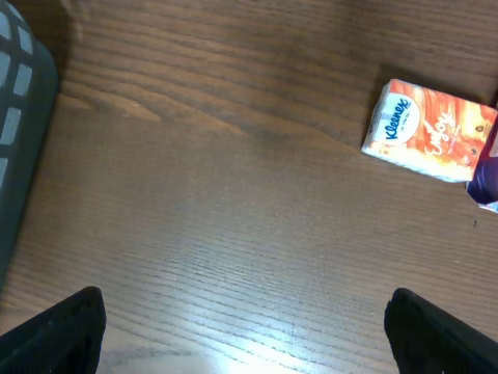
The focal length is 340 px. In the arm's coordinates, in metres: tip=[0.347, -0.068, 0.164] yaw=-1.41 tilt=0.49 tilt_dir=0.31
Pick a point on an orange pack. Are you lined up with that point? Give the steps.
Orange pack: pixel (429, 131)
Spot straight below the gripper: (259, 236)
Error right in the image ≈ 0.117 m
Error up in the image ≈ 0.076 m
Image right, in the arm's axes = (cos(yaw), sin(yaw)) = (cos(-1.41), sin(-1.41)) = (0.160, -0.987)
Image up, in the arm's axes = (-sin(yaw), cos(yaw)) = (0.987, 0.160)
Move = error right · image right + error up · image up = 0.117 · (0.160, -0.987) + 0.076 · (0.987, 0.160) = (0.094, -0.103) m
Target = tip + move = (0.347, -0.068) + (0.094, -0.103) = (0.441, -0.171) m
Length of the move = √(0.094² + (-0.103)²) = 0.139 m
Lined up (within 0.02 m)? 0.139 ≥ 0.02, so no
